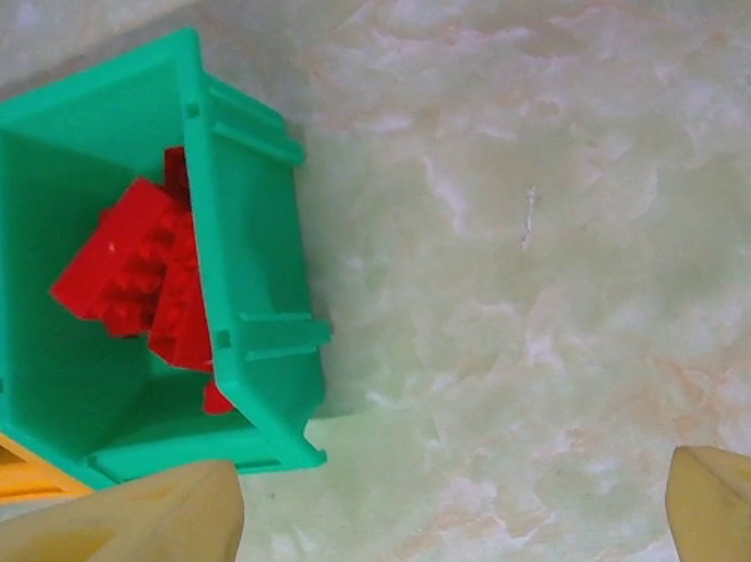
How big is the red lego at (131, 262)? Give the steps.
Physical size ≈ 6.1 cm
Edges: (93, 318), (174, 201)
Apparent size = √((174 - 93)² + (318 - 201)²) = 142 px
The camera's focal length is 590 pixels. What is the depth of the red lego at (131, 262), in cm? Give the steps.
Distance = focal length · physical size / apparent size = 590 · 6.1 / 142 = 25.3 cm
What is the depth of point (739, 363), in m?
0.226
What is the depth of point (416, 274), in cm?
27.2
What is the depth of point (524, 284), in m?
0.256
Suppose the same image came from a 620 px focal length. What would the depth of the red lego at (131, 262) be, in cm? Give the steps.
Distance = focal length · physical size / apparent size = 620 · 6.1 / 142 = 26.6 cm
